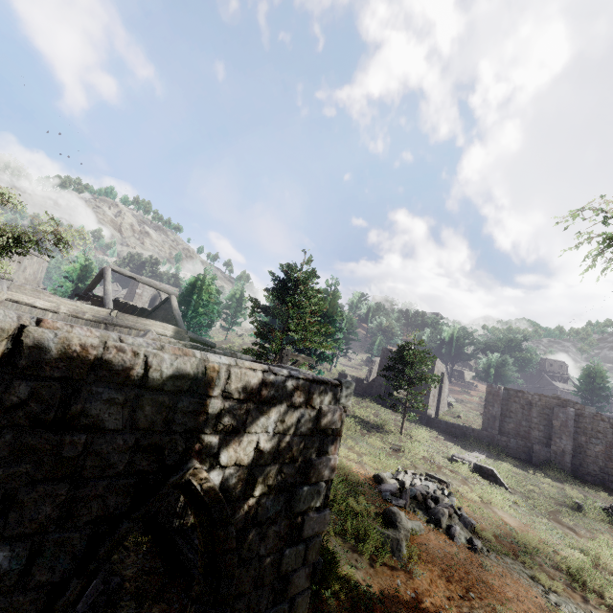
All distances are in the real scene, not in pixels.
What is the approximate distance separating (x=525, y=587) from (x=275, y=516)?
34.3 ft

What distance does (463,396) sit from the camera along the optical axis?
49062 mm

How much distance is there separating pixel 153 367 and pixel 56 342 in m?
0.84

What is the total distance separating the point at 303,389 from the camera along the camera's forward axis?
481 centimetres

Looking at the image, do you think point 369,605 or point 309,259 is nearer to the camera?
point 369,605

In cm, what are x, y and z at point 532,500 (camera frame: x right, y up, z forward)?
(1301, -1118, 1767)

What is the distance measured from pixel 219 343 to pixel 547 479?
148 feet

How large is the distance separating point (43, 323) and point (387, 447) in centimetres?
2055

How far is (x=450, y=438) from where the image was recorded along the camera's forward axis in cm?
2770

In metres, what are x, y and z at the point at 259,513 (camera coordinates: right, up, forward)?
(-0.66, -2.88, 4.25)

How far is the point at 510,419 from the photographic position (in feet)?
90.2

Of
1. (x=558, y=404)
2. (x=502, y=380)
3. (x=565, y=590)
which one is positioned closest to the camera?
(x=565, y=590)

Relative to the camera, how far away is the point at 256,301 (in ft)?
69.2

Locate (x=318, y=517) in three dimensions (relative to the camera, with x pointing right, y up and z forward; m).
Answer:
(0.20, -3.53, 5.12)

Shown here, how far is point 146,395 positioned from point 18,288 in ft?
55.0

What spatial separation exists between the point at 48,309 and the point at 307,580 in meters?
17.2

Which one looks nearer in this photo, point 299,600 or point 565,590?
point 299,600

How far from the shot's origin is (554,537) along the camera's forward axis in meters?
14.1

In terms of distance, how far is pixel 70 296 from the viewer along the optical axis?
102 ft

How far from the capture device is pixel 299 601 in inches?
191

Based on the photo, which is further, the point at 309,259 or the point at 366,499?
the point at 309,259

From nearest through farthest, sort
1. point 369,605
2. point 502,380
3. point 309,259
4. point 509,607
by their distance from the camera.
1. point 369,605
2. point 509,607
3. point 309,259
4. point 502,380

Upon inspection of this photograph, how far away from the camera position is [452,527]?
11195 millimetres
